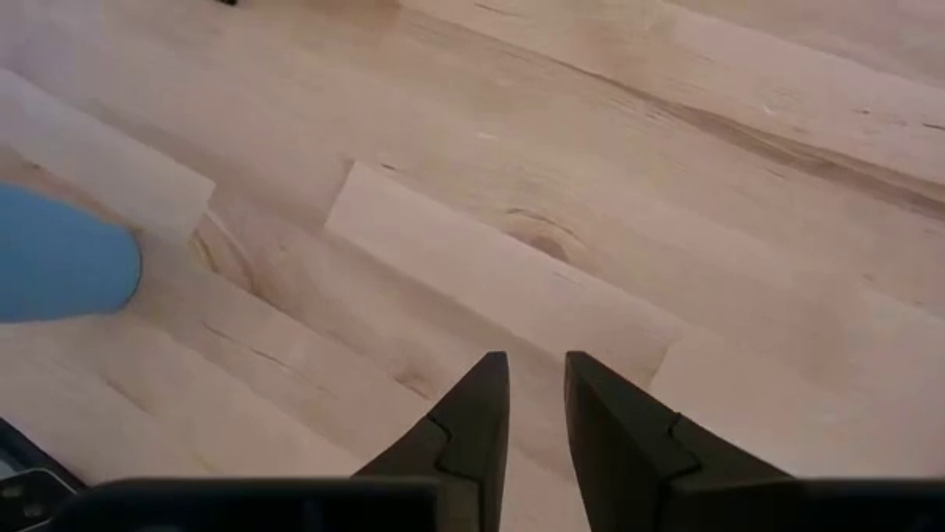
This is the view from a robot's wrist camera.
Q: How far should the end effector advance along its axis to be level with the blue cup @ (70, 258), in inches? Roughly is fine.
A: 6 inches
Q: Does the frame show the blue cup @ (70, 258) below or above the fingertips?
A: above
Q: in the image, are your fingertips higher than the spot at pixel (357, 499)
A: yes
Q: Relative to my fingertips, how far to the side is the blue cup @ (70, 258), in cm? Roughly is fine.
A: left 23 centimeters
